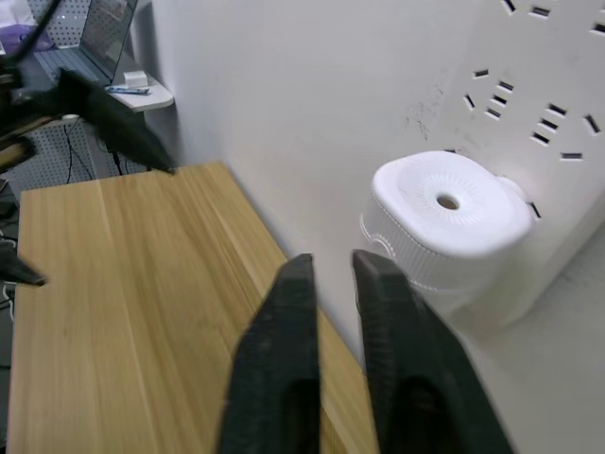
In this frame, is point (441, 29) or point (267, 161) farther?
point (267, 161)

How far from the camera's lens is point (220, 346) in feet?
1.245

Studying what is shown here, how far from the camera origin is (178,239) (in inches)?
19.15

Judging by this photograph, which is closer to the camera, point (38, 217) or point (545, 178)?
point (545, 178)

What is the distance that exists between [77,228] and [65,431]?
26.5cm

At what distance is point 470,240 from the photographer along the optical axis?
5.07 inches

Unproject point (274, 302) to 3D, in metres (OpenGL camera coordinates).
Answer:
(-0.006, -0.015, -0.075)

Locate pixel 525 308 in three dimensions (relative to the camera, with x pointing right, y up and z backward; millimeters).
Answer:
(107, -39, -180)

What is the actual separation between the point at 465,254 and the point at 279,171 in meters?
0.357

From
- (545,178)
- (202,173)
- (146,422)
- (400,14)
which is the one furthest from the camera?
(202,173)

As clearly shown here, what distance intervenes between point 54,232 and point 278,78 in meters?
0.348

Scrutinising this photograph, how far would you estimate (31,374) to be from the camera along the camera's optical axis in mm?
332

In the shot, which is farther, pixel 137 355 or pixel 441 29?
pixel 137 355

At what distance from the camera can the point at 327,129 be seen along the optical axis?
1.122ft

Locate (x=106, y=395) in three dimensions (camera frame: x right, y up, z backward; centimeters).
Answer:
(-18.0, -15.0, -32.7)

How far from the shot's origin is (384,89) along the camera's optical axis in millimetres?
265

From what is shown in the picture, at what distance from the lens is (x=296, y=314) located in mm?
71

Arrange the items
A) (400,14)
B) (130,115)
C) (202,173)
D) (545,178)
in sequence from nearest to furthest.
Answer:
1. (545,178)
2. (130,115)
3. (400,14)
4. (202,173)

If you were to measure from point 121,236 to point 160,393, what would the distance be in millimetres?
227

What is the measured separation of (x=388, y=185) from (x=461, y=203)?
0.029 meters

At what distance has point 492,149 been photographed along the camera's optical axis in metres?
0.170

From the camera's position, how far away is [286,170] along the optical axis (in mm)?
443

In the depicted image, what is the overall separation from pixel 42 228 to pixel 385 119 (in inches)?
18.04
